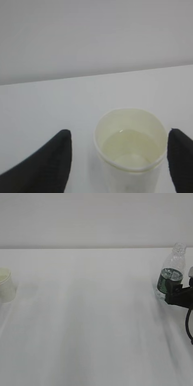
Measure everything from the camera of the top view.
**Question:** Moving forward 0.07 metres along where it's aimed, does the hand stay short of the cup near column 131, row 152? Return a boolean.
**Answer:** true

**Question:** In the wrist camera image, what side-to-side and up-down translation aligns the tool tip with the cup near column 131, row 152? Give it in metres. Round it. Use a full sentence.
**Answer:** Centering the claw on the cup near column 131, row 152 means moving it 0.01 metres right and 0.07 metres down.

